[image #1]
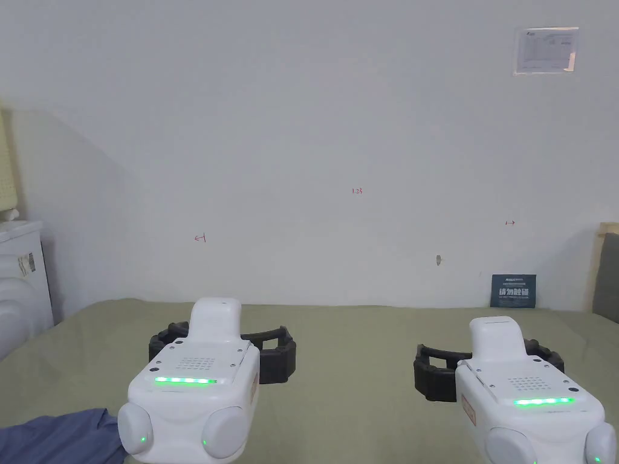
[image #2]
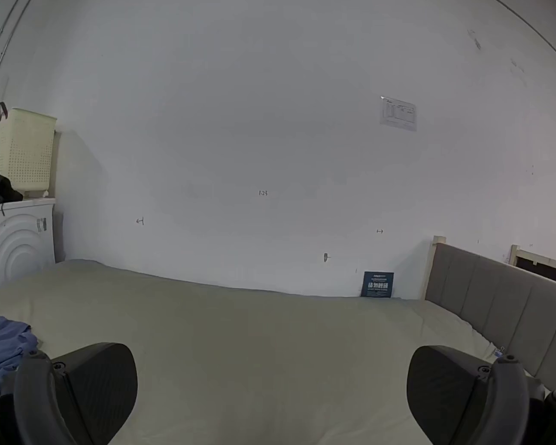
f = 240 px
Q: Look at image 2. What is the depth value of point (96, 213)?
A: 117.2 cm
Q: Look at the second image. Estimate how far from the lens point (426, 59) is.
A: 110.4 cm
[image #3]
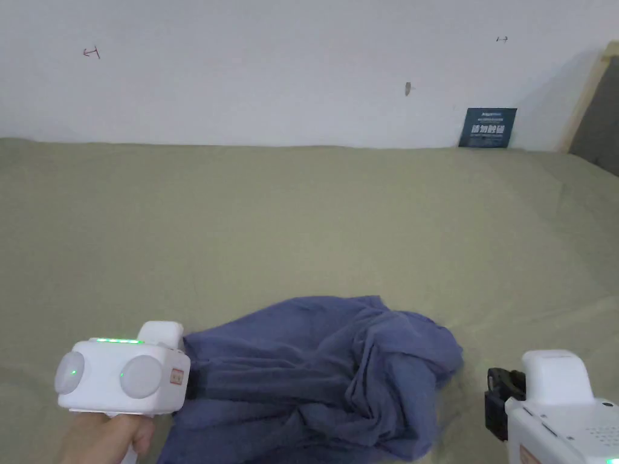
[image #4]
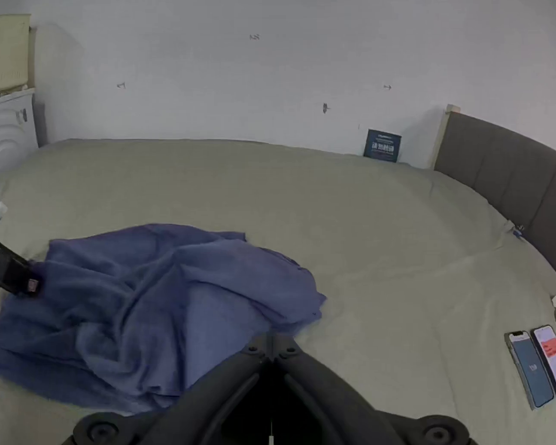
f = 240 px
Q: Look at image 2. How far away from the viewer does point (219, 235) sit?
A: 119.6 cm
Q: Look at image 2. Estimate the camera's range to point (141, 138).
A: 113.4 cm
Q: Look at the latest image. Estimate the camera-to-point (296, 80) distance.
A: 94.9 cm
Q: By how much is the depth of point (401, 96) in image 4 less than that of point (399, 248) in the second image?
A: 25.3 cm
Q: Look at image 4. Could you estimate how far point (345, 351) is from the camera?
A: 24.1 cm
